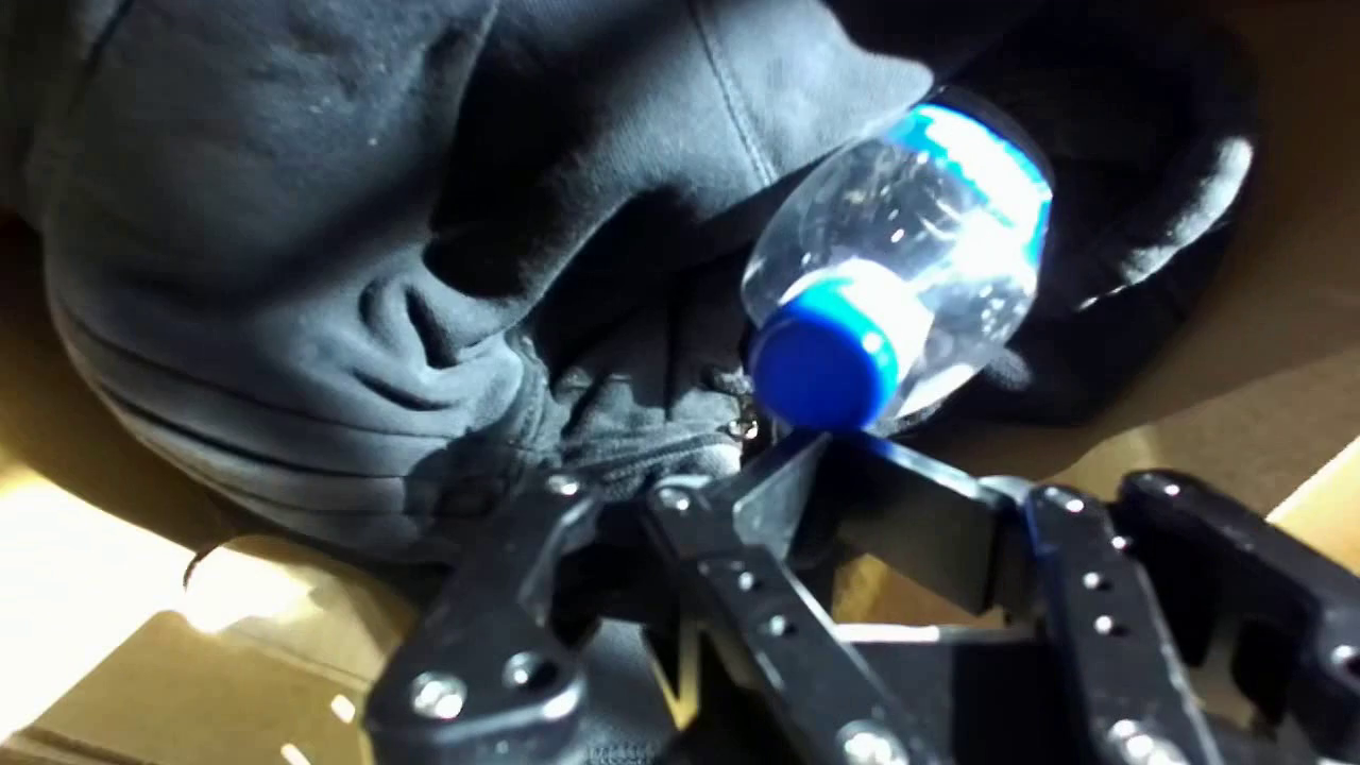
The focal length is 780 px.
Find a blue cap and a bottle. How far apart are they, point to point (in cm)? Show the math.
Blue cap: pixel (823, 354), depth ~ 15.4 cm
Bottle: pixel (885, 352), depth ~ 15.1 cm
Gap across the image ~ 1.2 cm
Depth gap = 15.4 - 15.1 = 0.3 cm
Straight-line distance = sqrt(gap across the image**2 + depth gap**2) = sqrt(1.2**2 + 0.3**2) = 1.2 cm
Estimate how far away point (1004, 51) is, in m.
0.249
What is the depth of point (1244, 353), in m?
0.245
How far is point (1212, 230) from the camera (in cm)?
25.5
